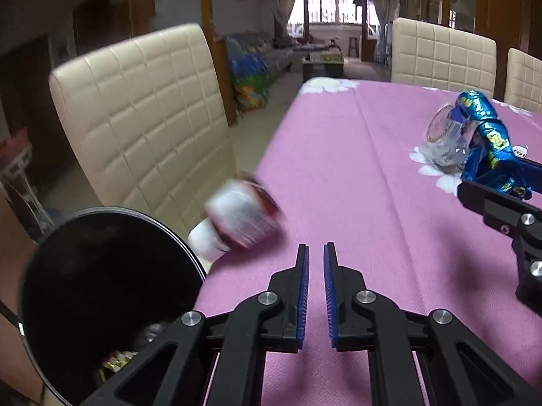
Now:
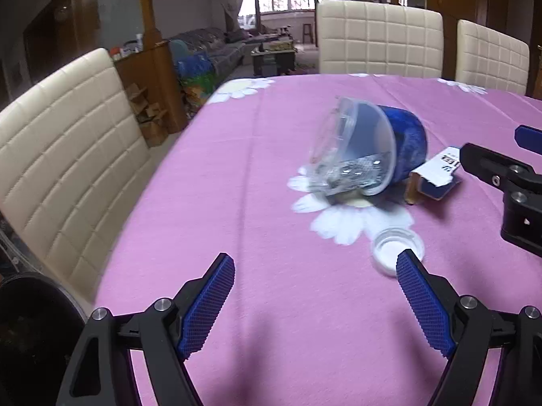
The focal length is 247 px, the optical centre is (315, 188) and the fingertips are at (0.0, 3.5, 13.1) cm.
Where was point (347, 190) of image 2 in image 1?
[456, 163]
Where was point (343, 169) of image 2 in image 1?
[455, 148]
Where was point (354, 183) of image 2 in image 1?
[461, 159]
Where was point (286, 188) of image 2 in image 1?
[409, 159]
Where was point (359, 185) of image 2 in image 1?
[464, 161]
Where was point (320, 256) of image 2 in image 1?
[449, 203]
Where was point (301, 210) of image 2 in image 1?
[426, 173]
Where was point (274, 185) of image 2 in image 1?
[398, 157]
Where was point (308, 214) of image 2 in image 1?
[432, 177]
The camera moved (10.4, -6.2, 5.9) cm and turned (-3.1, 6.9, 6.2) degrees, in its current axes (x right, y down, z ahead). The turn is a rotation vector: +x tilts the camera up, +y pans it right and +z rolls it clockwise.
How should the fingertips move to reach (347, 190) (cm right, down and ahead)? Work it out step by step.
In image 1: (456, 163)
Lens distortion: too large to triangulate
Depth by eye: about 21.9 cm
Right of the camera = (x - centre x) * depth / focal length = (347 - 315) * 21.9 / 247 = 2.8 cm
Down from the camera = (y - centre y) * depth / focal length = (190 - 188) * 21.9 / 247 = 0.2 cm
From the fingertips = (right, down, depth) - fingertips = (2.8, 0.2, 21.9) - (0.0, 3.5, 13.1) = (2.8, -3.3, 8.8) cm
Would the fingertips close on that exact spot? no
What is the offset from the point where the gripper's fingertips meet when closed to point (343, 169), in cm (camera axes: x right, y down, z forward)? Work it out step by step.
In image 1: (455, 148)
Lens distortion: too large to triangulate
Depth by eye: about 20.7 cm
Right of the camera = (x - centre x) * depth / focal length = (343 - 315) * 20.7 / 247 = 2.3 cm
Down from the camera = (y - centre y) * depth / focal length = (169 - 188) * 20.7 / 247 = -1.6 cm
From the fingertips = (right, down, depth) - fingertips = (2.3, -1.6, 20.7) - (0.0, 3.5, 13.1) = (2.3, -5.1, 7.6) cm
Would the fingertips close on that exact spot? no
